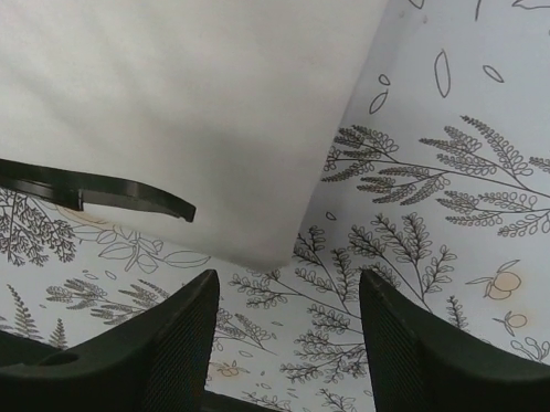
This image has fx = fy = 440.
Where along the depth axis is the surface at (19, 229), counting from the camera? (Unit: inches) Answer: 7.4in
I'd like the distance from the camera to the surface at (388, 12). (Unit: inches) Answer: 4.6in
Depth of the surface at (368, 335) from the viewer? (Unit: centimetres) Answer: 13.4cm
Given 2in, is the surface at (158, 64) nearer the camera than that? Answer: no
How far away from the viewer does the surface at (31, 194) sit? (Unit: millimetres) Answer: 173mm
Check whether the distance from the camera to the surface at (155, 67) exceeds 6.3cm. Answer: yes
